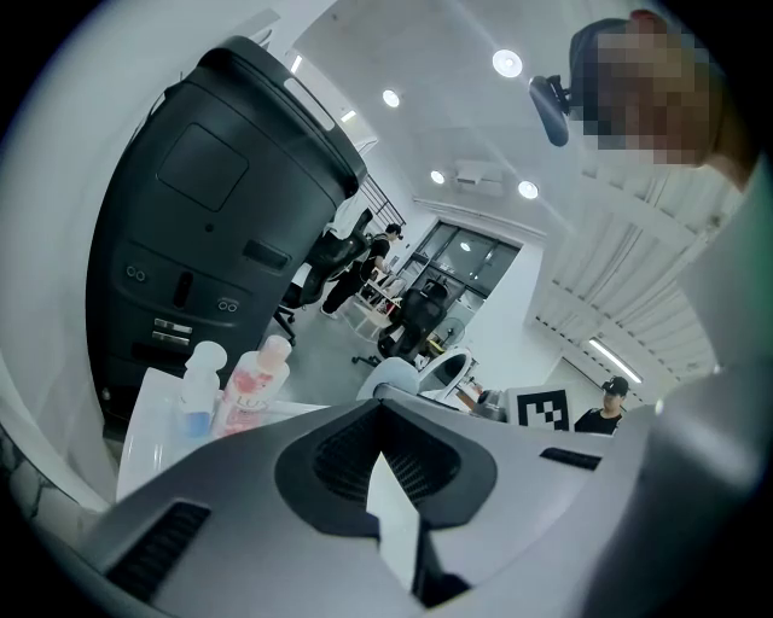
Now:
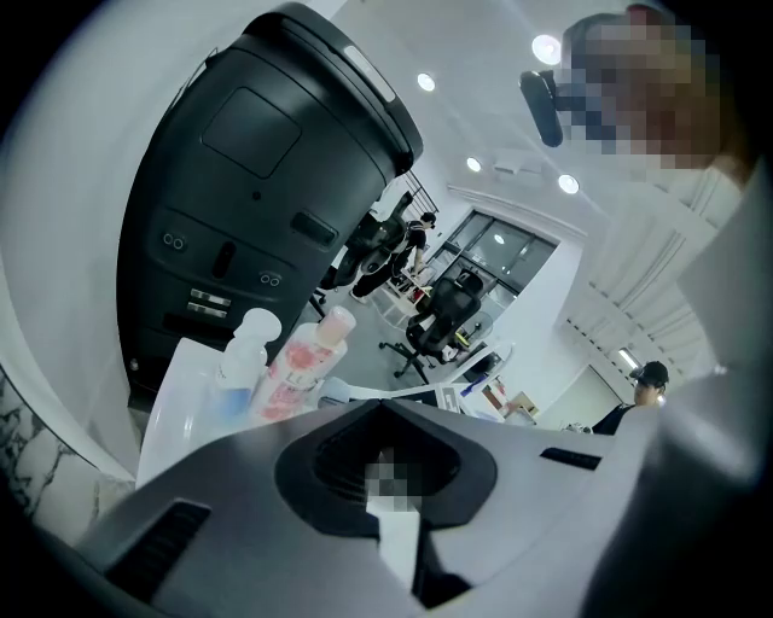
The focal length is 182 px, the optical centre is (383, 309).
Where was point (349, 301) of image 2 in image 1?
[320, 317]
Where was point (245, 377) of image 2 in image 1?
[203, 401]
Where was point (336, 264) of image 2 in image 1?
[300, 283]
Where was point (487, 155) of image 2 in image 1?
[449, 167]
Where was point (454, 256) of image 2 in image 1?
[423, 266]
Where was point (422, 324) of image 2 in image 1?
[392, 335]
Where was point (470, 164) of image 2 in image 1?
[434, 177]
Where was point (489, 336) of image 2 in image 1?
[462, 340]
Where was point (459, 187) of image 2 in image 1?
[424, 200]
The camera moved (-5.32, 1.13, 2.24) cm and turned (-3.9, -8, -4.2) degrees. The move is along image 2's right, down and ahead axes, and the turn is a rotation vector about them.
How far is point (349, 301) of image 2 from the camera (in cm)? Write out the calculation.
Match in image 1: (320, 317)
Lens distortion: small
Without the rotation = (320, 317) rotated by (3.9, 8, 4.2) degrees = (347, 301)
Shift in x = 347 - 349 = -2 px, too small to triangulate
Depth by eye ≈ 233.0 cm
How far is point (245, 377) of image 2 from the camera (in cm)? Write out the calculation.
Match in image 1: (203, 401)
Lens distortion: too large to triangulate
Depth by eye ≈ 16.4 cm
